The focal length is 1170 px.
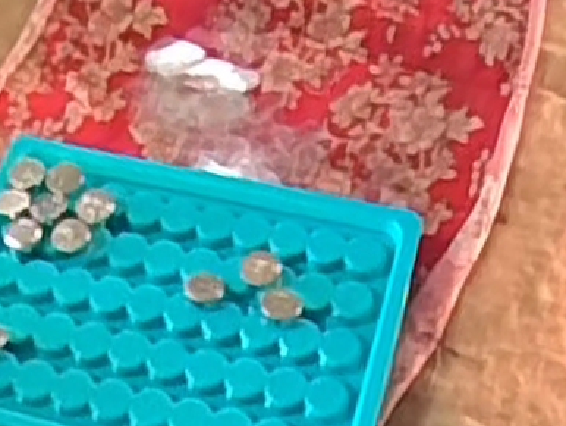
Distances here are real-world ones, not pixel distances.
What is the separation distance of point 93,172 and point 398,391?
11.6 centimetres

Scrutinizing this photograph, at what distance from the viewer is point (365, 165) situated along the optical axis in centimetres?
39.0

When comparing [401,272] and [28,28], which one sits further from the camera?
[28,28]

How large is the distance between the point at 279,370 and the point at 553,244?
0.102m

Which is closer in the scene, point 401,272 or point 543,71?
point 401,272

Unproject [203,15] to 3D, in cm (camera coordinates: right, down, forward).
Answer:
(-2.9, -7.1, 42.3)

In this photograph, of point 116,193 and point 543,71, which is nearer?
point 116,193

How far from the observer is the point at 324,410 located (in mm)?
323

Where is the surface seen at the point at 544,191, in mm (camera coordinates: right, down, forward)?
(85, -7, 381)

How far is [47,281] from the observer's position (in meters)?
0.346

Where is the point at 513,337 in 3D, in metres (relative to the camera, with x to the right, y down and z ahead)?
(0.069, 0.037, 0.350)

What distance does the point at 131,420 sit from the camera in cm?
32.2

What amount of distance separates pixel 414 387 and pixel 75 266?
0.349 feet

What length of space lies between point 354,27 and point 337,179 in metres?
0.068

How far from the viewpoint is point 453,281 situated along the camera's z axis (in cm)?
35.6

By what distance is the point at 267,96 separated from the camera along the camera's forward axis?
407 mm

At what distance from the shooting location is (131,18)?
42.1cm

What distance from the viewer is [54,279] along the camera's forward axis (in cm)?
34.6

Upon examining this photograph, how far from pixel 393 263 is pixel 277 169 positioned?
0.066 metres

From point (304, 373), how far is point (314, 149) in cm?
9.5

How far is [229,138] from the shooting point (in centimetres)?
39.7
